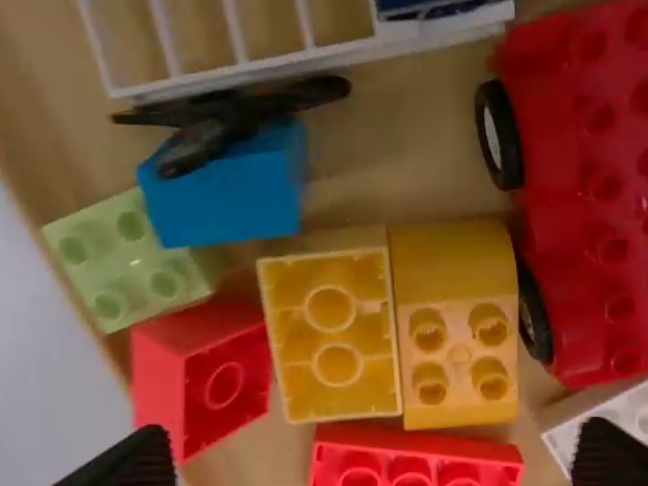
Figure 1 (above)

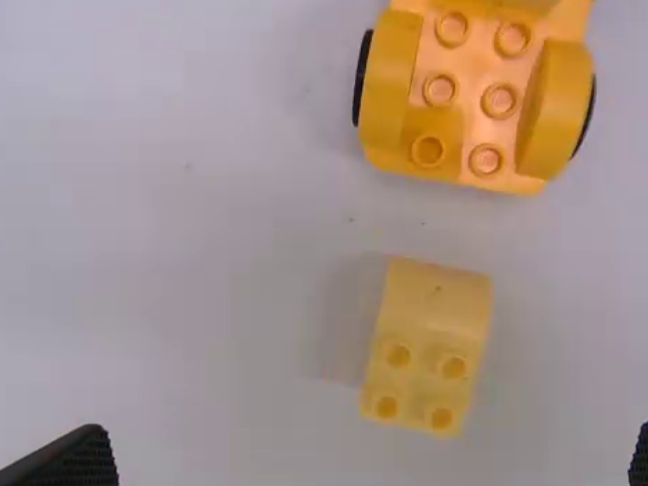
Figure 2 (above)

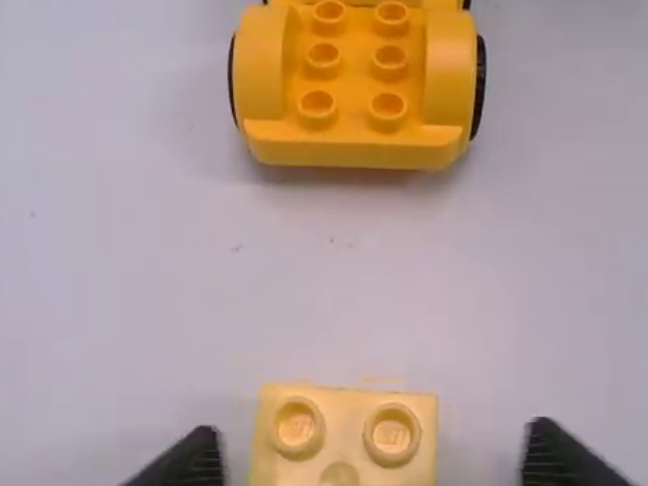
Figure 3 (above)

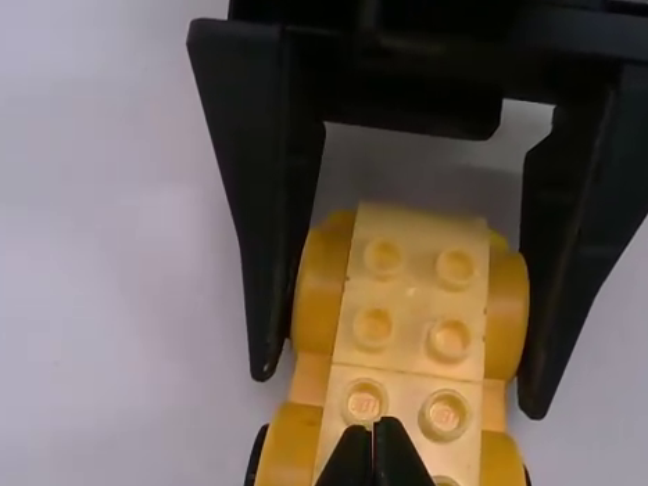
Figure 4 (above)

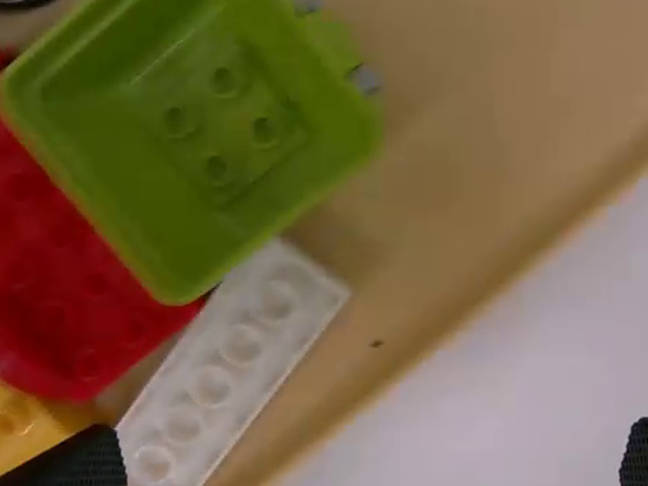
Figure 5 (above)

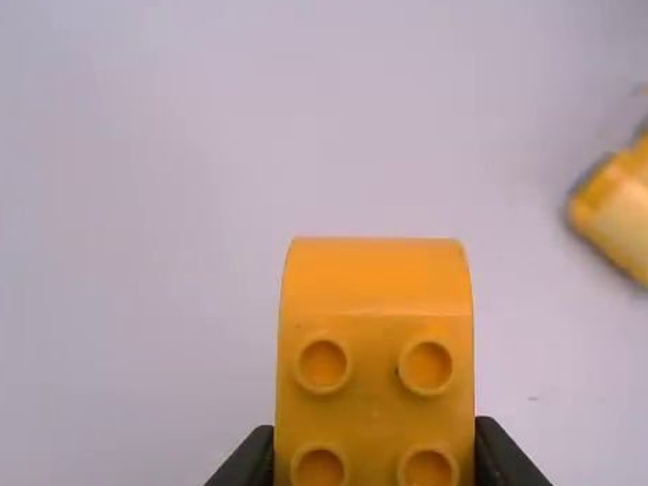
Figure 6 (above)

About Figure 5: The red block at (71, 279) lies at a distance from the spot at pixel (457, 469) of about 0.133m.
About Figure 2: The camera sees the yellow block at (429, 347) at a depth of 0.149m.
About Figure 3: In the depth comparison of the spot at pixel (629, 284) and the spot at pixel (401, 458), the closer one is the spot at pixel (401, 458).
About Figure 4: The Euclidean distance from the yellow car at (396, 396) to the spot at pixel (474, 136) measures 0.071m.
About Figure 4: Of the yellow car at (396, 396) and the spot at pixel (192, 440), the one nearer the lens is the yellow car at (396, 396).
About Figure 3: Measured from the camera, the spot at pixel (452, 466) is 0.105m away.
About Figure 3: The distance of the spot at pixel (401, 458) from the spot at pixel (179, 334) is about 0.060m.
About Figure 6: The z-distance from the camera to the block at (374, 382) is 0.083m.
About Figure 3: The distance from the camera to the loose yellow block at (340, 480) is 0.088m.
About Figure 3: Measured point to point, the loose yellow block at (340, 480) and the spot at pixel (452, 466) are 0.029m apart.
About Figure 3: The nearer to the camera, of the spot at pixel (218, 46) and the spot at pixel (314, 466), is the spot at pixel (314, 466).
